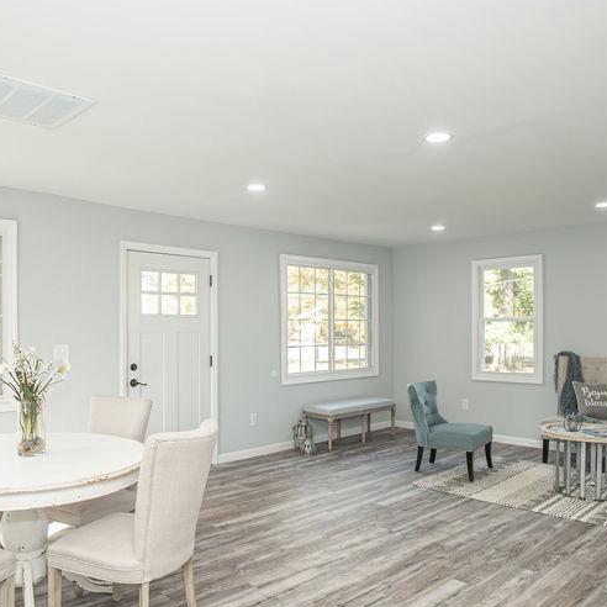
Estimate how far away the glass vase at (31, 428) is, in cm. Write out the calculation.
Edge pixels: (31, 400), (31, 456)
Physical span ≈ 28.7 cm
Span in the image = 456 − 400 = 56 px
Focal length ≈ 570 px
Depth = focal length × physical span ÷ span in the image = 570 × 28.7 ÷ 56 = 292.1 cm
